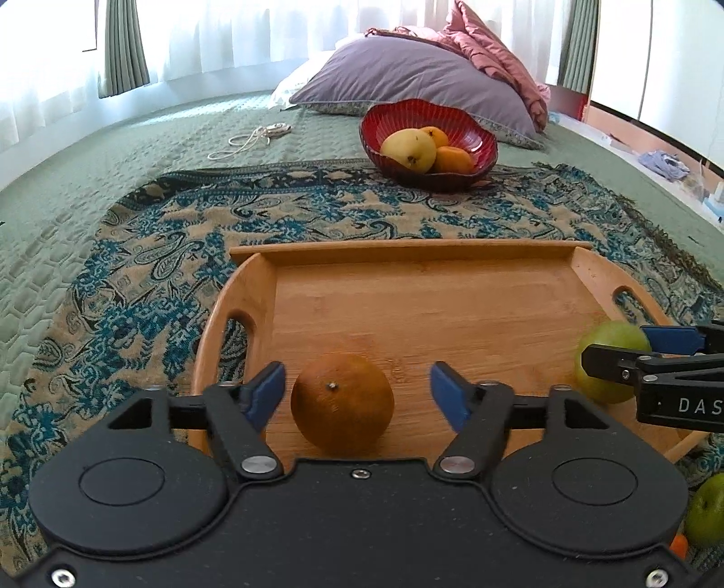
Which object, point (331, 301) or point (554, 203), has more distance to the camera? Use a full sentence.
Of point (331, 301) and point (554, 203), the more distant from the viewpoint is point (554, 203).
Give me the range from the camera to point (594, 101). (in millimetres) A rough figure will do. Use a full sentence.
The distance between the lens and point (594, 101) is 1201 millimeters.
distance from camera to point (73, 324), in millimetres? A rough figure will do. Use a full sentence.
The distance from the camera to point (73, 324) is 226 millimeters.
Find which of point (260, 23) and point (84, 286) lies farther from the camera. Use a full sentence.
Checking point (260, 23) against point (84, 286), the farther from the camera turns out to be point (260, 23).
